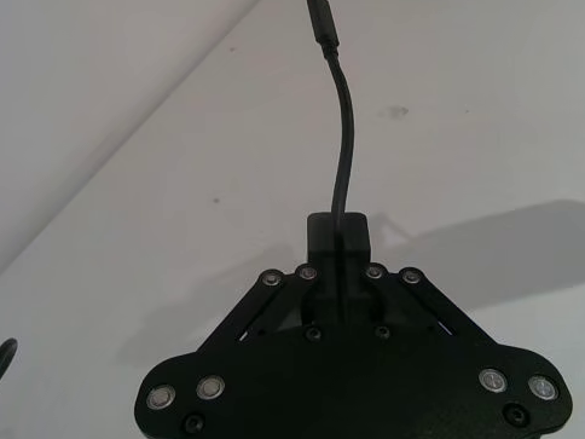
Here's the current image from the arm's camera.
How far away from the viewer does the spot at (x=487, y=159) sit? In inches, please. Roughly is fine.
15 inches.
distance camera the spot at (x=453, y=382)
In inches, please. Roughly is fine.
4 inches.
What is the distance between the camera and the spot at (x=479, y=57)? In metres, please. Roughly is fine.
0.48 metres.
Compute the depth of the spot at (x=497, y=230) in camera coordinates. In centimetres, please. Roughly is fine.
34 centimetres.
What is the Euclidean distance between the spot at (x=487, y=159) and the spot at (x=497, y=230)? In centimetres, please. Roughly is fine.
8 centimetres.
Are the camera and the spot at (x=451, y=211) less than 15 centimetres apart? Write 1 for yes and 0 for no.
0
